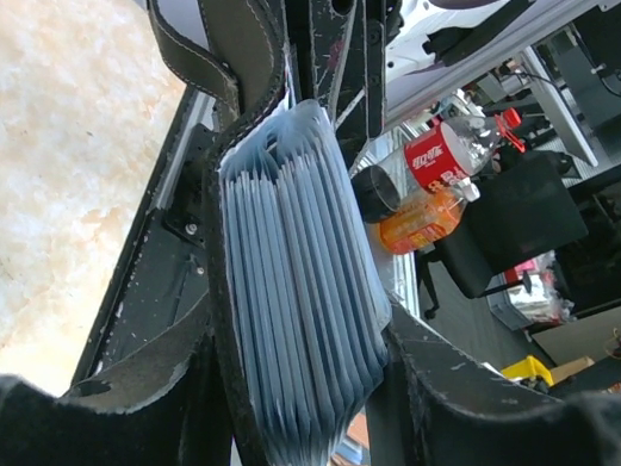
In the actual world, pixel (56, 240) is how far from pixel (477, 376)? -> Roughly 49.0 cm.
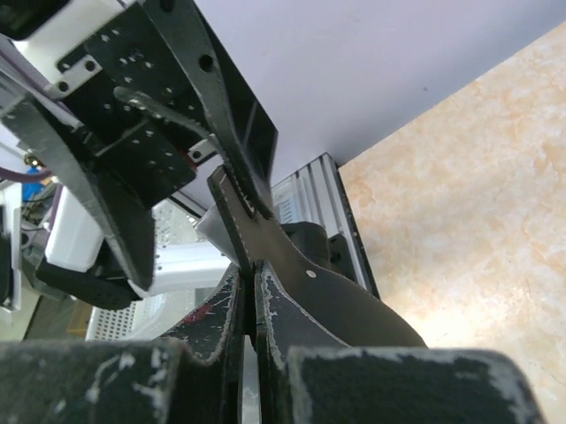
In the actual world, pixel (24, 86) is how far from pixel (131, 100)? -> Roughly 52.9 cm.
